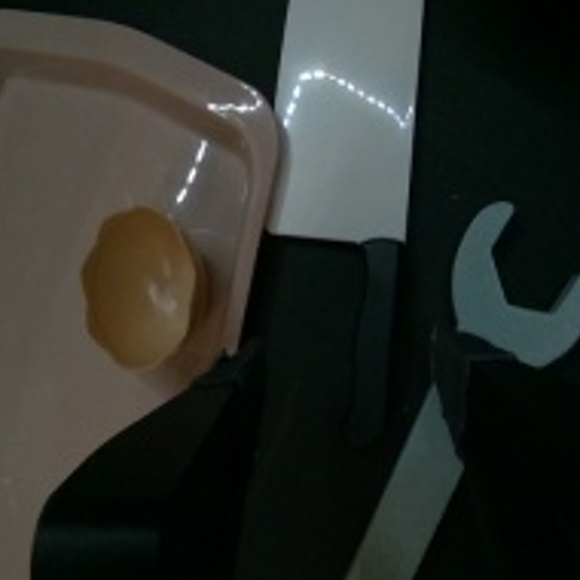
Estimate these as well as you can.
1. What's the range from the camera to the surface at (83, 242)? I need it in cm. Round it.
Roughly 22 cm from the viewpoint.
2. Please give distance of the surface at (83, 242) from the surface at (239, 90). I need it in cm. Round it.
Close to 9 cm.
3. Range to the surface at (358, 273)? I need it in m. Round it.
I'd say 0.18 m.
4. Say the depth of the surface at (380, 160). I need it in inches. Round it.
It's roughly 7 in from the lens.
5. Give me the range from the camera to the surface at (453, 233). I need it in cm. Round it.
That's 17 cm.
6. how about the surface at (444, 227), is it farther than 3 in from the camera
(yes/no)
yes
